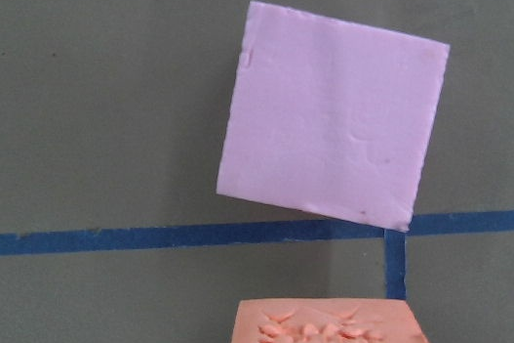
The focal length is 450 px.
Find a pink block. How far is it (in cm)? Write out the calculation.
Position in the image: (334, 103)
Edge pixels: (234, 96), (428, 137)
Size in pixels = sqrt((428 - 234)**2 + (137 - 96)**2) = 198 px
Real size ~ 6.1 cm
Depth = focal length * real size / size in pixels = 450 * 6.1 / 198 = 13.9 cm
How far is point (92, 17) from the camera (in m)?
0.187
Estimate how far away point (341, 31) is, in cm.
13.4
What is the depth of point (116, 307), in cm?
20.2
